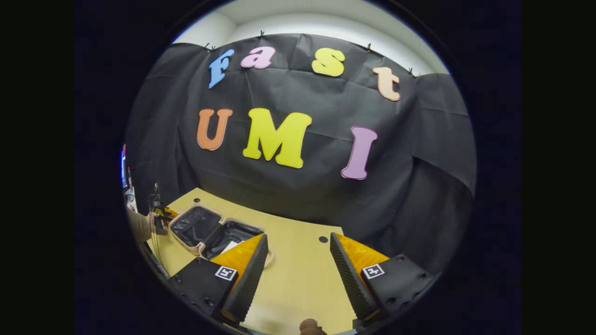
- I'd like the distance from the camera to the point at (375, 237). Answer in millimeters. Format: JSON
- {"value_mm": 961}
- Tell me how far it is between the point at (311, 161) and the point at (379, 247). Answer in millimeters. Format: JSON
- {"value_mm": 946}
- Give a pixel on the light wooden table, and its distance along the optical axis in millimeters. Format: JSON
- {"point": [298, 265], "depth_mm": 574}
